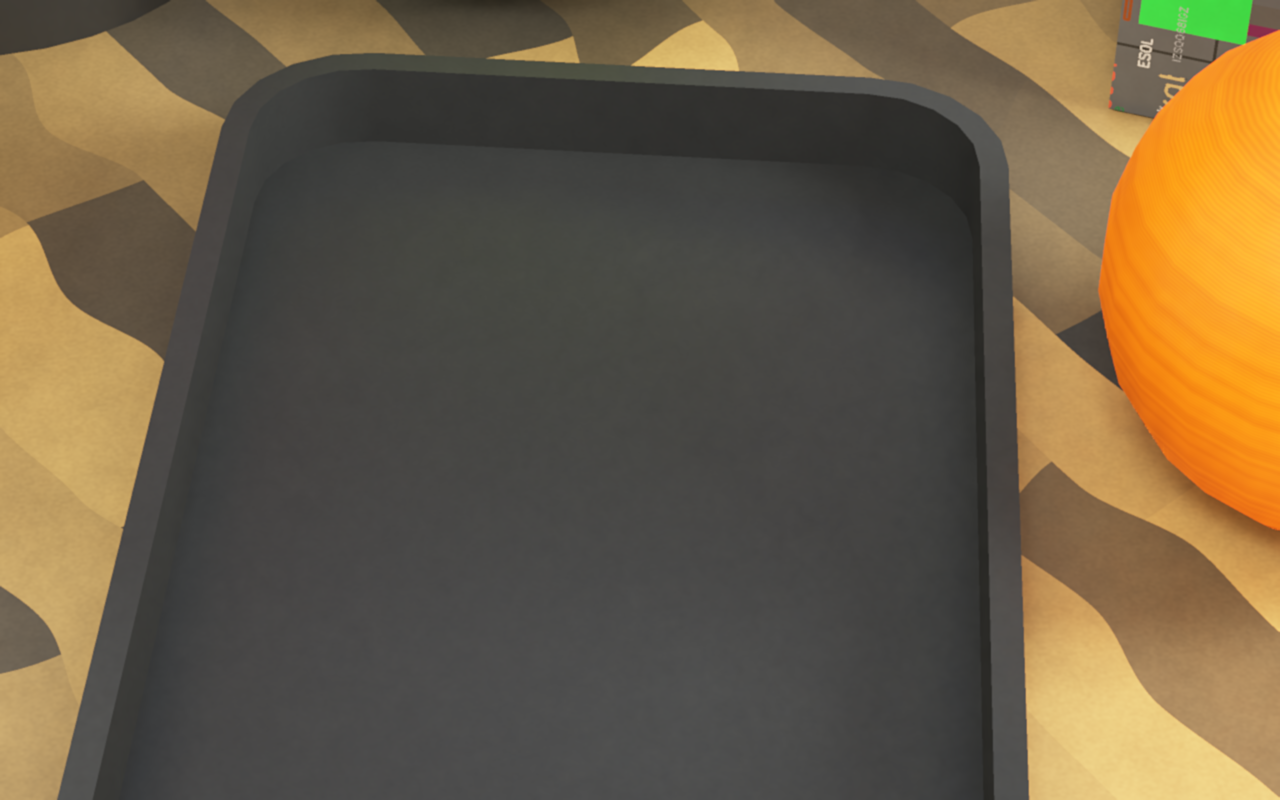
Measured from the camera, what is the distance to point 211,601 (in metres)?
0.471

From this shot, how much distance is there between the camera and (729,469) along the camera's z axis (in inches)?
19.38

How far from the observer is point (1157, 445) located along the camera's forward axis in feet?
1.648

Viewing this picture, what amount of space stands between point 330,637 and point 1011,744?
0.092 m

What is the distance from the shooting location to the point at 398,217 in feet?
1.749

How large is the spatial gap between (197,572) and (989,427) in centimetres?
10.8

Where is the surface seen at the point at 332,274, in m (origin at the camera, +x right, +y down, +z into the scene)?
(-0.045, -0.018, 0.523)

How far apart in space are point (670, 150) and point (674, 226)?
17mm

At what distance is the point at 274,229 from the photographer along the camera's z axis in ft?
1.740

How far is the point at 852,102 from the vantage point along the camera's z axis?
53.7 centimetres

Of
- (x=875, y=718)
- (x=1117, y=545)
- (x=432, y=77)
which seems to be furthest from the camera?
(x=432, y=77)

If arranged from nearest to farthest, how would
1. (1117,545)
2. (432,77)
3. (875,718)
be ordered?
(875,718), (1117,545), (432,77)

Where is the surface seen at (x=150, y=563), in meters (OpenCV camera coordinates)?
(-0.063, 0.021, 0.458)

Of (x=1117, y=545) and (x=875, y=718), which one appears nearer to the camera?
(x=875, y=718)

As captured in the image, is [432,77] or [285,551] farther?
[432,77]

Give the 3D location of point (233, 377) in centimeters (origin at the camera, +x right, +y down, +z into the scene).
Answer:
(-5.8, -0.3, 50.5)

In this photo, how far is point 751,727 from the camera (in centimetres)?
45.5

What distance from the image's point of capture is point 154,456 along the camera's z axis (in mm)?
472

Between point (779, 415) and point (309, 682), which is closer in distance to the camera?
point (309, 682)

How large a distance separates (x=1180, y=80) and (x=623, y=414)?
0.373 feet

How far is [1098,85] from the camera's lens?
0.567 meters

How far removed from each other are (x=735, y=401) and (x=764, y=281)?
1.07 inches
